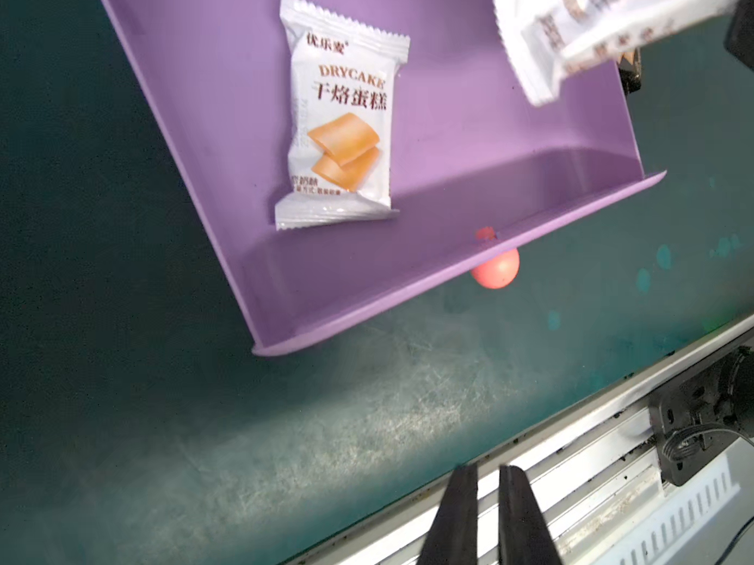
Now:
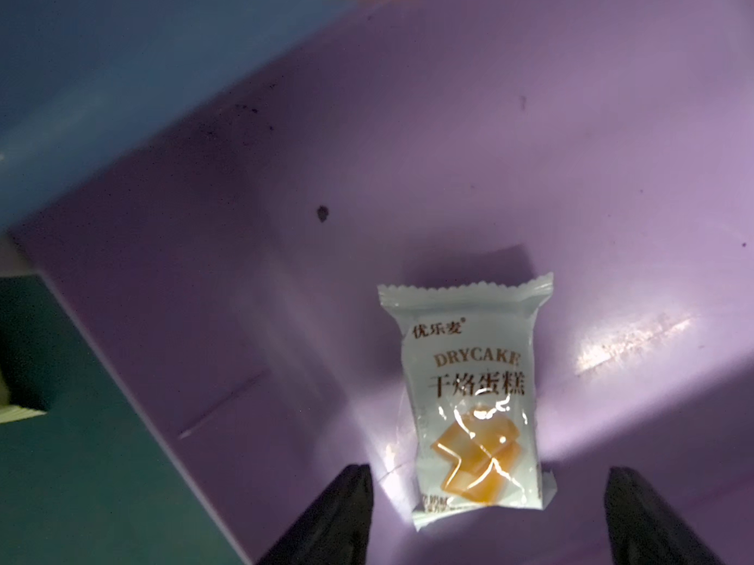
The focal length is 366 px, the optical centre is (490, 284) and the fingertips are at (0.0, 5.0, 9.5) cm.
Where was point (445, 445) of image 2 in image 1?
[318, 137]
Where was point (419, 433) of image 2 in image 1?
[297, 123]
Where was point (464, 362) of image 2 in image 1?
[342, 77]
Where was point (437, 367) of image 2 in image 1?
[320, 76]
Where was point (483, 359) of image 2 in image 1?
[357, 79]
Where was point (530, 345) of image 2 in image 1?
[391, 84]
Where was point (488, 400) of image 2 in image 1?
[357, 110]
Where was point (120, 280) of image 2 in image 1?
out of view
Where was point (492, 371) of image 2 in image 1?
[363, 89]
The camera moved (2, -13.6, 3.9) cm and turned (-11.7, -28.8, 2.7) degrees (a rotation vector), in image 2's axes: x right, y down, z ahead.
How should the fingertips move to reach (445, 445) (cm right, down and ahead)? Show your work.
In image 1: (318, 137)
Lens distortion: small
Without the rotation = (318, 137) rotated by (11.7, 28.8, -2.7) degrees = (499, 66)
Shift in y = 66 - 445 = -379 px
Pixels from centre = 66 - 284 = -218 px
Depth = (focal length · move down - pixels from centre · move ahead) / shift = (366 · (-13.6) - (-218) · 3.9) / (-379) = (-4977.6 - (-850.2)) / (-379) = -4127.4 / (-379) = 10.9 cm
Right of the camera ≈ -1.3 cm
Down from the camera ≈ 4.5 cm
From the fingertips = (right, down, depth) - fingertips = (-1.3, 4.5, 10.9) - (0.0, 5.0, 9.5) = (-1.3, -0.5, 1.4) cm
Would the fingertips close on that exact spot? maybe
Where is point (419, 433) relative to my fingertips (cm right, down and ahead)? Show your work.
In image 1: (297, 123)
Lens distortion: small
Without the rotation = (297, 123) rotated by (11.7, 28.8, -2.7) degrees = (479, 57)
Shift in y = 57 - 433 = -376 px
Pixels from centre = 57 - 284 = -227 px
Depth = (focal length · move down - pixels from centre · move ahead) / shift = (366 · (-13.6) - (-227) · 3.9) / (-376) = (-4977.6 - (-885.3)) / (-376) = -4092.3 / (-376) = 10.9 cm
Right of the camera ≈ -2.1 cm
Down from the camera ≈ 4.2 cm
From the fingertips = (right, down, depth) - fingertips = (-2.1, 4.2, 10.9) - (0.0, 5.0, 9.5) = (-2.1, -0.8, 1.4) cm
Would the fingertips close on that exact spot? no
